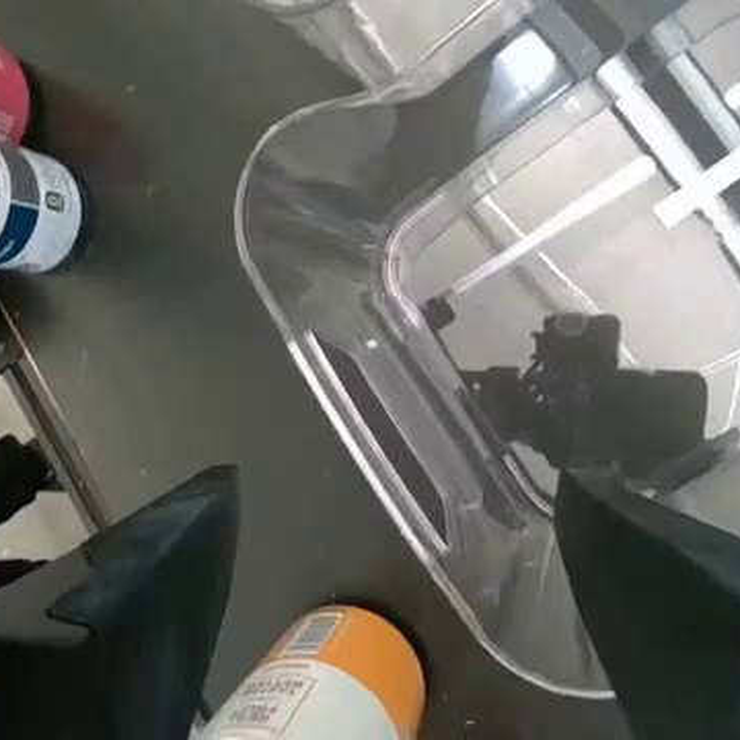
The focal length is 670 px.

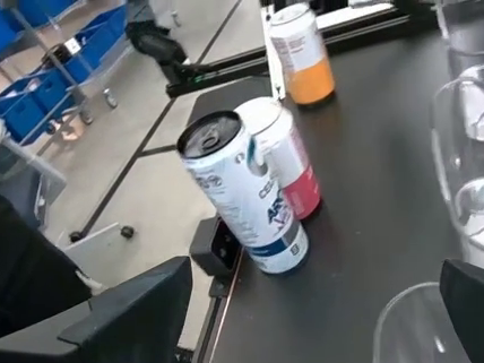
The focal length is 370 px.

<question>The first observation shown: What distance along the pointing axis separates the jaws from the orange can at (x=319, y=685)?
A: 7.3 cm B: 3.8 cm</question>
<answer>A</answer>
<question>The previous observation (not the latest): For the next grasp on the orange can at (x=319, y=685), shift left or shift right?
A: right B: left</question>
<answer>B</answer>
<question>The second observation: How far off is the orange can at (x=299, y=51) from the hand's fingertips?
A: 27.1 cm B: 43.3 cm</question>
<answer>B</answer>
